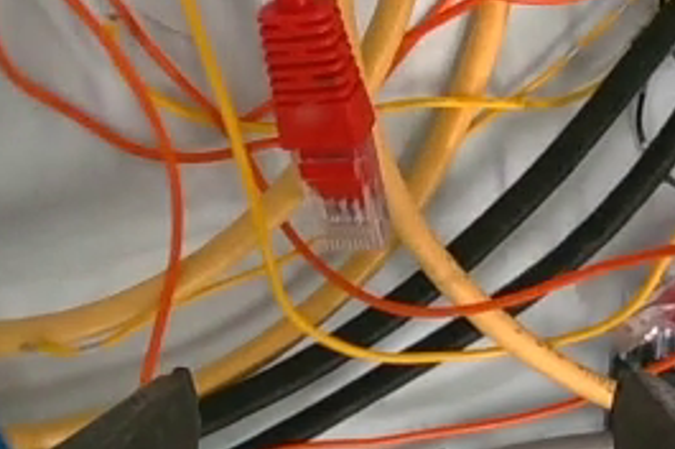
The real-world width of the red plug at pixel [317, 85] is close to 0.015 meters.
The estimated depth of the red plug at pixel [317, 85] from the camera is 0.146 meters.
